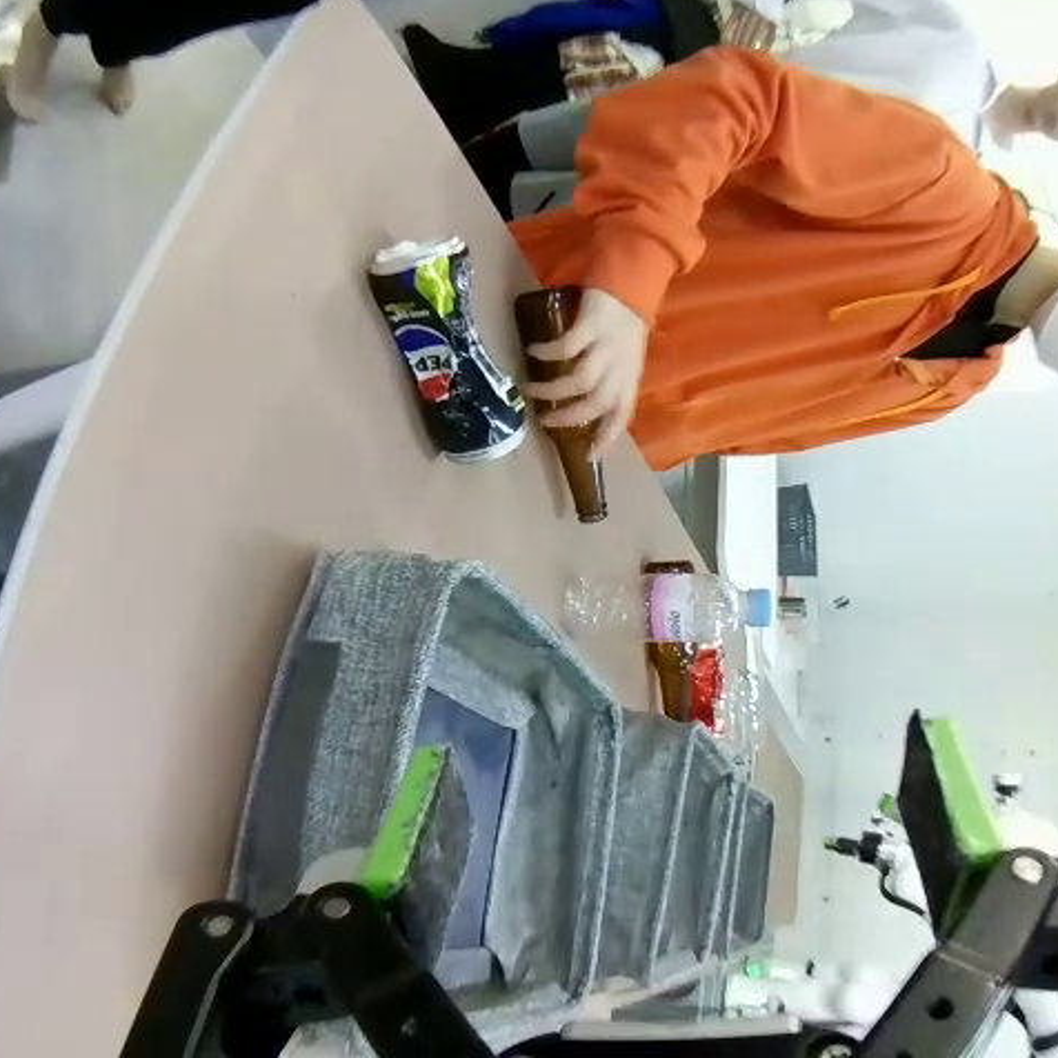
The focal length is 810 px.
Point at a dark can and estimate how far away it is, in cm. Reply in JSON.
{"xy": [472, 401], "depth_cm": 46.7}
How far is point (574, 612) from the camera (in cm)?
69.1
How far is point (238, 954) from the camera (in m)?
0.091
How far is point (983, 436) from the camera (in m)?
2.576
